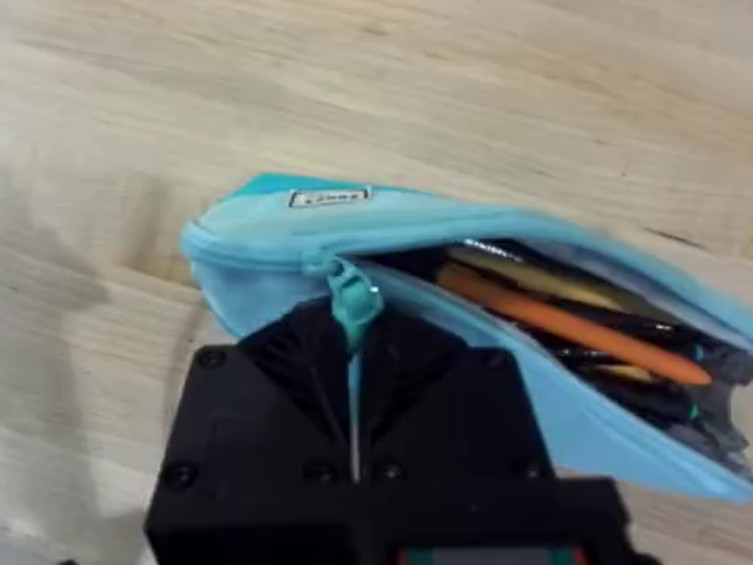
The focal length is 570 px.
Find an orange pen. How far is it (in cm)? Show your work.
Location: (515, 305)
Opposite edges: (437, 272), (708, 382)
Span in pixels = √((708 - 437)² + (382 - 272)²) = 292 px
True span ≈ 11.7 cm
Depth = focal length × true span / span in pixels = 570 × 11.7 / 292 = 22.8 cm
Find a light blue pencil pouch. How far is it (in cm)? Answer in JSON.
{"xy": [284, 244], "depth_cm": 20.5}
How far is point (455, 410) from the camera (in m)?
0.123
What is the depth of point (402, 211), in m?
0.210
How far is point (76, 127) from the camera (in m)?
0.281
